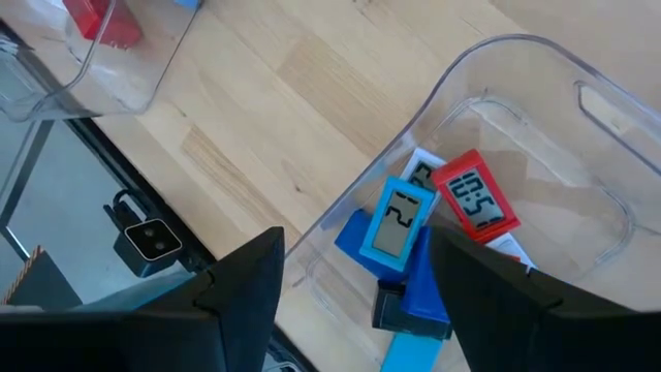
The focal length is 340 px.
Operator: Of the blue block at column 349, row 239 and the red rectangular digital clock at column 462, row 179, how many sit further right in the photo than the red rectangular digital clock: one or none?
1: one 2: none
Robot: 2
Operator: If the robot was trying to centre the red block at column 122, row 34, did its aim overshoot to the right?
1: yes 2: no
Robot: 1
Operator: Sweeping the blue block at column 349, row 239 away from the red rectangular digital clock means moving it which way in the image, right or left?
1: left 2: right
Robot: 1
